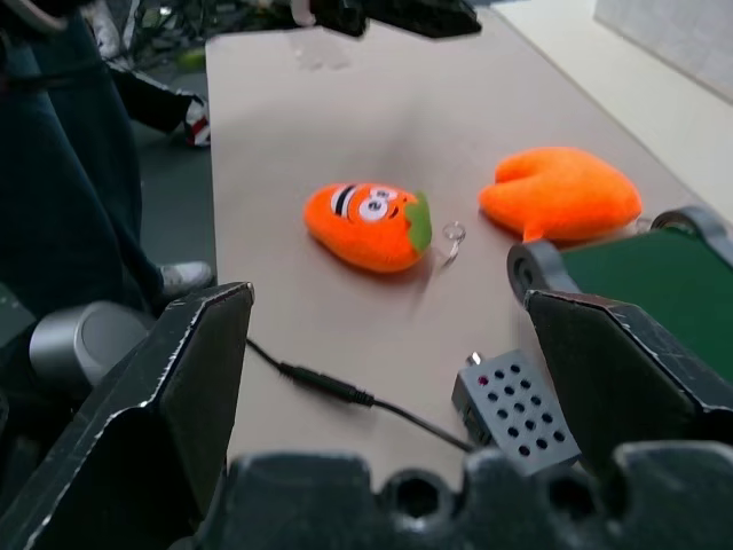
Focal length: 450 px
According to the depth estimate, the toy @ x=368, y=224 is 29.2cm from the camera.
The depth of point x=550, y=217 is 30.2cm.
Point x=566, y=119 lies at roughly 44.3cm from the camera.
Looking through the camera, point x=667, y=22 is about 48.2cm away.
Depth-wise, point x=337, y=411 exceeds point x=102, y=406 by 19.2cm.
